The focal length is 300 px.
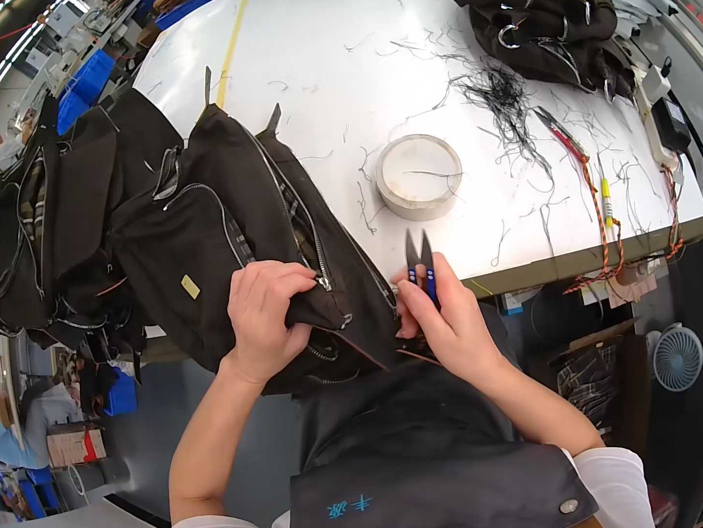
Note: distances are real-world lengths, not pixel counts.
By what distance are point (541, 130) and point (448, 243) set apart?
0.211 metres

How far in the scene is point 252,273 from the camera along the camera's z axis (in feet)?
0.785

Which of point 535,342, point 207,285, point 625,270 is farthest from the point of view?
point 535,342

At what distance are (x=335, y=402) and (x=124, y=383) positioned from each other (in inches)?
54.50

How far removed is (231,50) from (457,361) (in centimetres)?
68.5

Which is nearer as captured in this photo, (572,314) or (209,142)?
(209,142)

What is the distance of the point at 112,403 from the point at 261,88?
5.200 ft

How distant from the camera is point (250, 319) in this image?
23.5cm

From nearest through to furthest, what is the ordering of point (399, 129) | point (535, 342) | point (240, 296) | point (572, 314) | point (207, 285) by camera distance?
point (240, 296) < point (207, 285) < point (399, 129) < point (572, 314) < point (535, 342)

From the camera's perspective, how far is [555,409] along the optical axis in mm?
216

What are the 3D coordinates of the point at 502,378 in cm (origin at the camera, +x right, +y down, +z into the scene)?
(13.2, 10.0, 22.5)

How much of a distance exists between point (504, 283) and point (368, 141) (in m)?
0.237

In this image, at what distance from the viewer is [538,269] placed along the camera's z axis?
28.3cm

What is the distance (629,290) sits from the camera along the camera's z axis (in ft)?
1.850

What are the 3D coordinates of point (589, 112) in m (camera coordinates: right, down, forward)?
(0.343, -0.225, 0.290)

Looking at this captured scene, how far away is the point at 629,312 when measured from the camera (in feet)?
1.977

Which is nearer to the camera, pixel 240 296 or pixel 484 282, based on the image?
pixel 240 296

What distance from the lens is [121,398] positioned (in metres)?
1.078

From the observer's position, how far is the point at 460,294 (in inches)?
9.07

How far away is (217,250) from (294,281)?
0.340ft

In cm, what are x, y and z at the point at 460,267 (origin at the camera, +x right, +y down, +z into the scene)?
(11.6, 0.4, 30.5)

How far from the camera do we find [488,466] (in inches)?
7.57

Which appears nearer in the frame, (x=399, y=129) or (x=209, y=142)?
(x=209, y=142)
